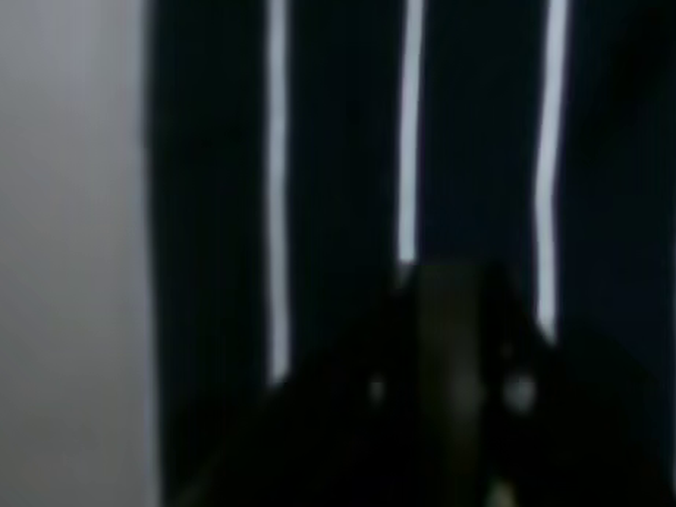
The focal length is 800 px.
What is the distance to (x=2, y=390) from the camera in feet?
0.601

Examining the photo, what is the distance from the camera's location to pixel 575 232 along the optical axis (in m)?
0.156

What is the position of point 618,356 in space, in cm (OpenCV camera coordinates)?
(5.7, 2.1, 15.4)

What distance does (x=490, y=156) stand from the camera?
6.23 inches

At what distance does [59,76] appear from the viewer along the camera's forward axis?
0.176 m

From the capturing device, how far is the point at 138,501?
0.176 meters

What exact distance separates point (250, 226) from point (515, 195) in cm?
5.3

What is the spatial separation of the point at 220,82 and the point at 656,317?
98 mm

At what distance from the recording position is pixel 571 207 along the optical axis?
15.6 cm

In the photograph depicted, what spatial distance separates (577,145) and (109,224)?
97 mm

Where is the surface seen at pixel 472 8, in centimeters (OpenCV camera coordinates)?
(2.6, -4.6, 15.7)

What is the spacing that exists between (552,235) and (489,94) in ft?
0.098

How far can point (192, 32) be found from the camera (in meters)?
0.166

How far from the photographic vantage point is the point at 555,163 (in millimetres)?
156

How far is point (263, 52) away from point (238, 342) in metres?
0.057

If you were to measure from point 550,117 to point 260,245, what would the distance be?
0.063m

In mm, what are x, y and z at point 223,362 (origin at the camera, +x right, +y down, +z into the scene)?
(-23, 23, 168)

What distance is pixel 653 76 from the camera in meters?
0.153
